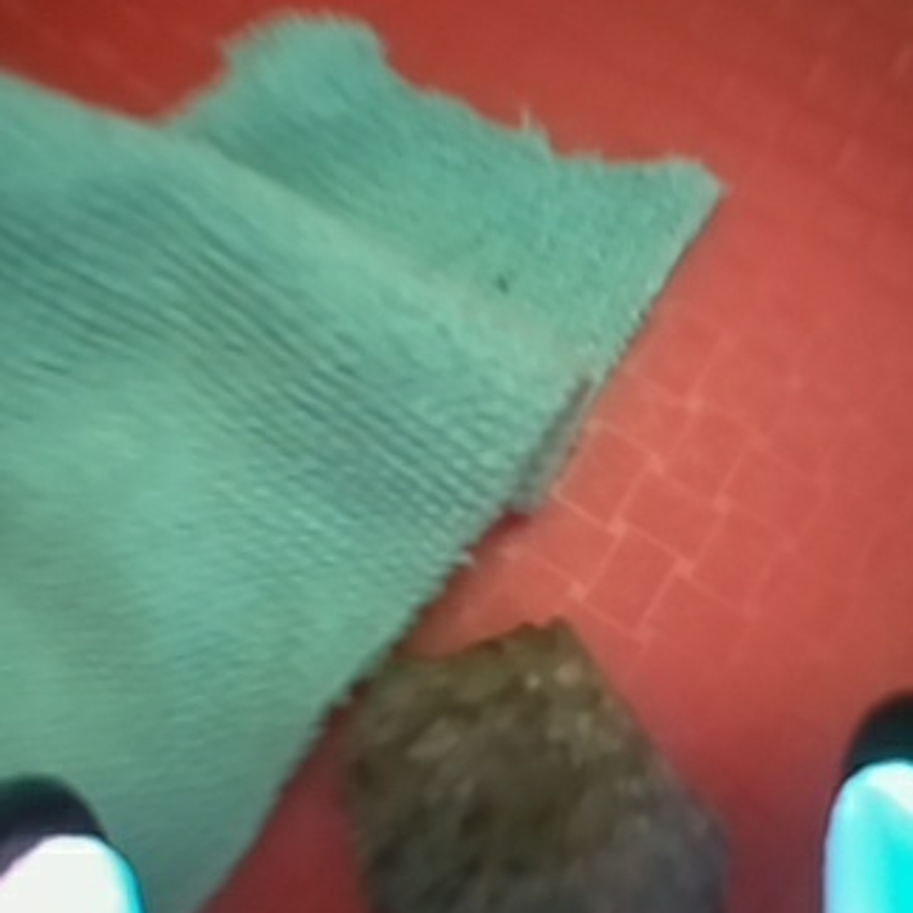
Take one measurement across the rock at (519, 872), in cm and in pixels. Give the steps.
Physical size ≈ 5.1 cm
Edges: (364, 895), (728, 843)
Size in pixels = sqrt((728 - 364)^2 + (895 - 843)^2) = 368 px
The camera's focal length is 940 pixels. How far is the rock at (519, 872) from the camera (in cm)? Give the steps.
Depth = focal length * physical size / size in pixels = 940 * 5.1 / 368 = 13.0 cm
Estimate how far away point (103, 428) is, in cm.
13.2
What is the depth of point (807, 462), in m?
0.14
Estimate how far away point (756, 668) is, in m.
0.13
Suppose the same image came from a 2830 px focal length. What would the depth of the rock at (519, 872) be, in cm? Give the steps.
Depth = focal length * physical size / size in pixels = 2830 * 5.1 / 368 = 39.2 cm
